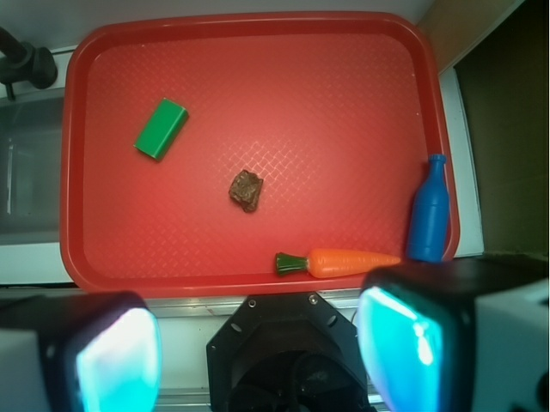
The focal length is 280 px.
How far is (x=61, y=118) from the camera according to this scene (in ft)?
1.009

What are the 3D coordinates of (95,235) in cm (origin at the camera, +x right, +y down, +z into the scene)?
(-17.3, 2.7, 28.9)

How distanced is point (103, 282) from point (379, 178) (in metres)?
0.303

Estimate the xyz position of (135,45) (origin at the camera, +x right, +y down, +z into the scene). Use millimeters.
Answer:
(-144, -188, 311)

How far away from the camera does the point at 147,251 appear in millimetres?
288

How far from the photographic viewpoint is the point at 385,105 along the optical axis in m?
0.306

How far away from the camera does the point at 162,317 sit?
0.284 meters

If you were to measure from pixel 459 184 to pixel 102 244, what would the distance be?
38.8cm

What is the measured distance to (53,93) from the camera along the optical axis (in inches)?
12.24

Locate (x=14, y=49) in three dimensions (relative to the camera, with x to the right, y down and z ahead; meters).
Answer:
(-0.260, -0.170, 0.263)

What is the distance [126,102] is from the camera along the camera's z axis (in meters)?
0.303

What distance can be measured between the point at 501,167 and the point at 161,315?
38.1 centimetres

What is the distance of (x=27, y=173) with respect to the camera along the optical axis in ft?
0.994

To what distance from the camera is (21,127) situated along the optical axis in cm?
30.8

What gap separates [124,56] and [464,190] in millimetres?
409

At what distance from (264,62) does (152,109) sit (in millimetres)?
133

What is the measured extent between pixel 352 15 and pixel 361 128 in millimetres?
129

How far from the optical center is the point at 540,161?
0.751 ft
